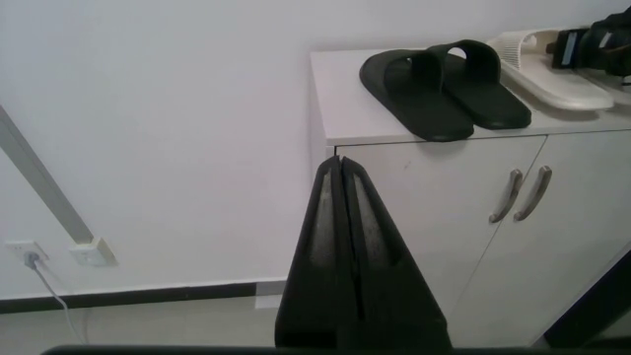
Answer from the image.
Q: Where in the image do you see any handles, and how far from the camera (in millimetres)?
A: (510, 198), 367 millimeters
